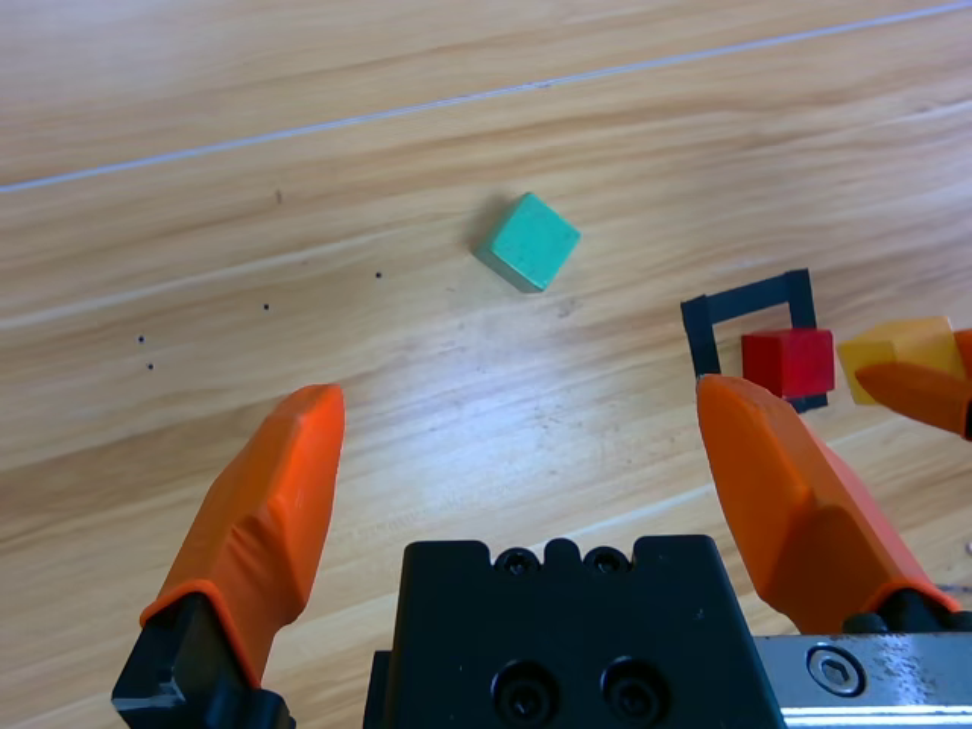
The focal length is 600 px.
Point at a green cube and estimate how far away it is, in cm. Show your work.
Pixel: (532, 243)
Endpoints: (502, 223), (558, 269)
Apparent size = √((558 - 502)² + (269 - 223)²) = 72 px
Actual size ≈ 4.1 cm
Distance = focal length × actual size / apparent size = 600 × 4.1 / 72 = 34.2 cm
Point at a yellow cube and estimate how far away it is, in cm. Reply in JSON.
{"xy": [922, 342], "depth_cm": 31.7}
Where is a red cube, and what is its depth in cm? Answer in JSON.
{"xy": [787, 360], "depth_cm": 37.5}
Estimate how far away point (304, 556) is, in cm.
10.5
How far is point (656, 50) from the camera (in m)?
0.378
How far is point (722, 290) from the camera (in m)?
0.405
